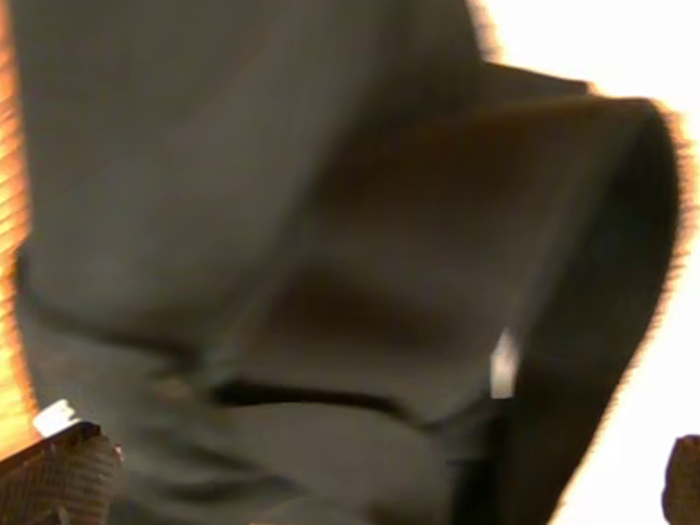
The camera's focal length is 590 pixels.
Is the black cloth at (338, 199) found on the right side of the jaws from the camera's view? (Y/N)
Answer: N
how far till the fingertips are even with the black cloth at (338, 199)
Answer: The black cloth at (338, 199): 0.124 metres.
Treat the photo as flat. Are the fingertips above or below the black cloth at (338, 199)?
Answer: The fingertips appear below the black cloth at (338, 199) in the photo.
